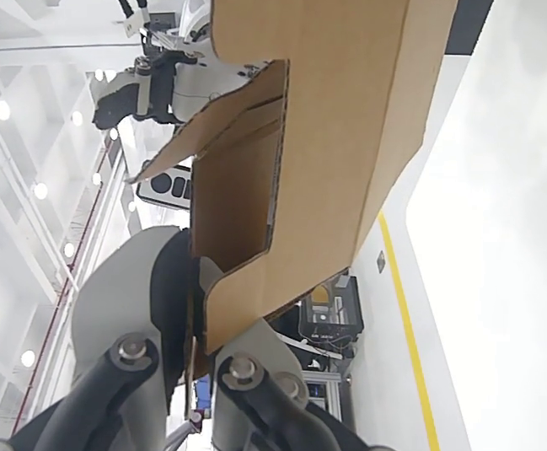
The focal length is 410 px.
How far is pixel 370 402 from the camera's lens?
2.764 metres

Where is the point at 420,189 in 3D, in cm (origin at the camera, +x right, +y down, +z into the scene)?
(22.6, -5.5, 69.3)

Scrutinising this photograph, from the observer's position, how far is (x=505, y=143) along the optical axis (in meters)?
0.490

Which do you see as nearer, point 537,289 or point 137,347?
point 137,347

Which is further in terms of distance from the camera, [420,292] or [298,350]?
[298,350]

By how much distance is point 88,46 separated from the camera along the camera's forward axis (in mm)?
5630

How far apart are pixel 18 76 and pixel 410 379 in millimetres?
6549

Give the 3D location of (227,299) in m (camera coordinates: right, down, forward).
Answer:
(-0.011, 0.019, 0.100)

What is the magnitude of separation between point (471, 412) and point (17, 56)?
671.3 cm

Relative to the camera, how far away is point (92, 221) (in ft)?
22.993

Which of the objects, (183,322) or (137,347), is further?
(183,322)

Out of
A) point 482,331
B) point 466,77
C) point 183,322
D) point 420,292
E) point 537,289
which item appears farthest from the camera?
point 420,292

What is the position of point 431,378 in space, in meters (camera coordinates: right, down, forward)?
(0.748, 0.729, 2.018)

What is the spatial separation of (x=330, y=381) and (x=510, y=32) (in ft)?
10.104

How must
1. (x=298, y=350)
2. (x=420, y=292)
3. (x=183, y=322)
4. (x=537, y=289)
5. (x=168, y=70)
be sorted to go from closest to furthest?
(x=183, y=322), (x=168, y=70), (x=537, y=289), (x=420, y=292), (x=298, y=350)

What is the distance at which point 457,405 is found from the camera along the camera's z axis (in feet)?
5.847

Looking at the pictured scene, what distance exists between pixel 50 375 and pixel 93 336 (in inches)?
262.20

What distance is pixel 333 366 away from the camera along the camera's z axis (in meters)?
3.456

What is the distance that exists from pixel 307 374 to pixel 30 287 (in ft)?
15.361

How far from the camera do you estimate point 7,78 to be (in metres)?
5.486

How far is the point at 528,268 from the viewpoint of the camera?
0.437 m

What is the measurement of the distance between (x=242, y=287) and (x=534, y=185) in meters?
0.425

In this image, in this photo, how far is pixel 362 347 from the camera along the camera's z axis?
9.917 feet
